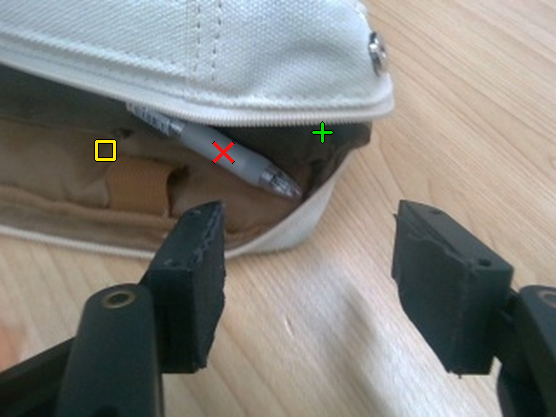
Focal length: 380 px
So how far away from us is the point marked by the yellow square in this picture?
15.9 cm
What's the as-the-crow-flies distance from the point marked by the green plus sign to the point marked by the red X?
4.0 cm
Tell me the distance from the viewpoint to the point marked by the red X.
14.6 cm
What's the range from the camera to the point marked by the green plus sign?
15.0 cm
